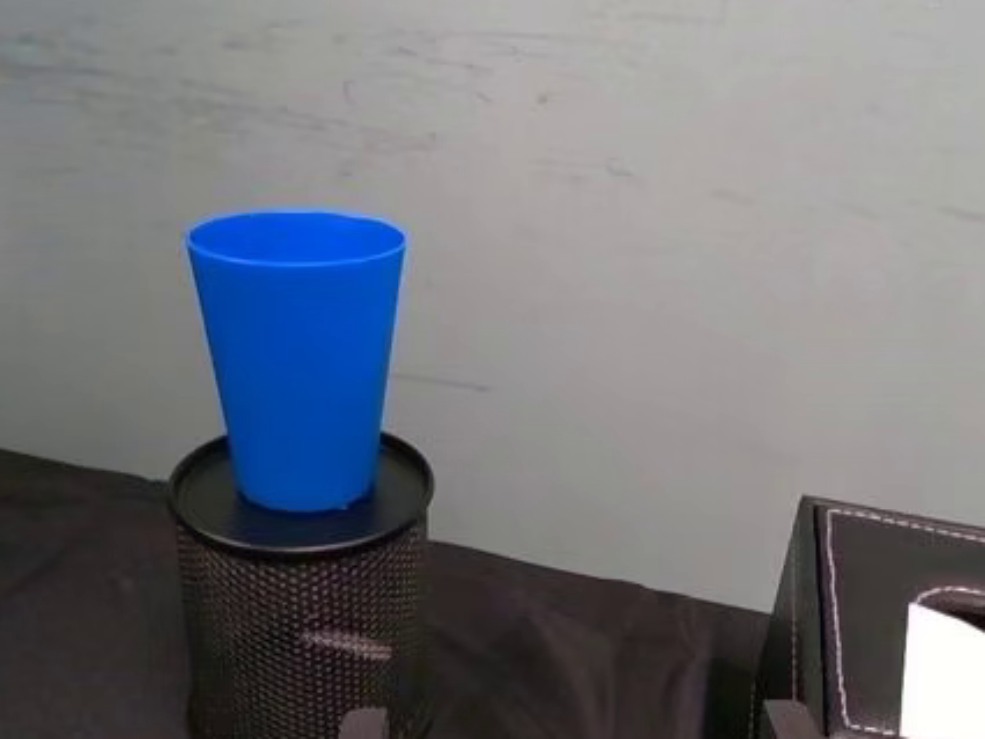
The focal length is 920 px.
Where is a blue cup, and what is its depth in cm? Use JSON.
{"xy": [295, 286], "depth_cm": 24.1}
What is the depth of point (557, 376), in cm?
72.0
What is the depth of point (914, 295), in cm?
63.2
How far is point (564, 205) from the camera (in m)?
0.66
